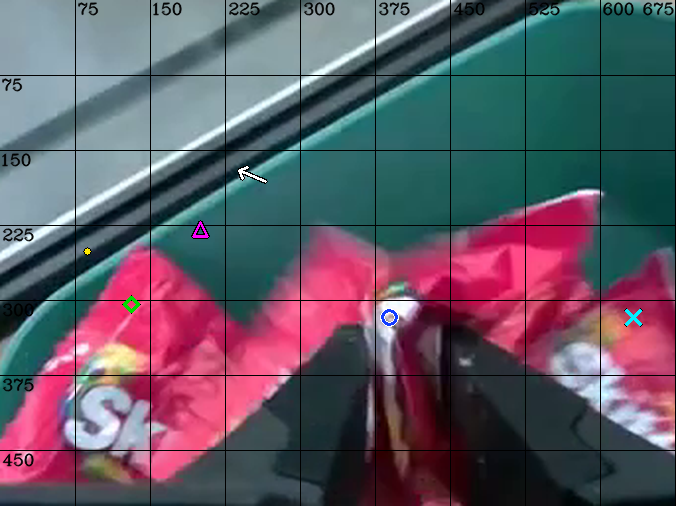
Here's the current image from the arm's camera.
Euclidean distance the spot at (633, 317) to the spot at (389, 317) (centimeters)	10
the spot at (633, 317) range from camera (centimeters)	17
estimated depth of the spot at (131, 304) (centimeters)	16
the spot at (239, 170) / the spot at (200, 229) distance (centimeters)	9
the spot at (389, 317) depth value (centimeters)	10
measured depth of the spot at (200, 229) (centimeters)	17
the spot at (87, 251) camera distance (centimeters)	25
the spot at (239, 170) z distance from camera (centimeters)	25
